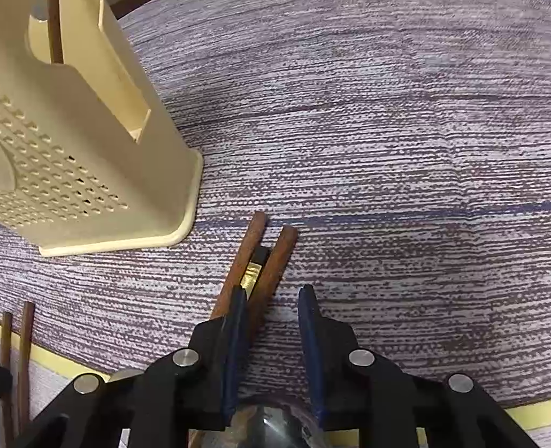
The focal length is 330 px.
The distance between the camera and the spot at (296,376) comes out to 11.8 cm.
Along the camera's viewing axis, the spot at (238,60) is 23.2 cm out.
Of the spot at (198,234) and the spot at (128,138), the one sitting further away is the spot at (198,234).
The estimated depth of the spot at (222,193) from the camera is 17.1 cm.
The z-distance from the camera to the spot at (327,435) is 10.1 cm.
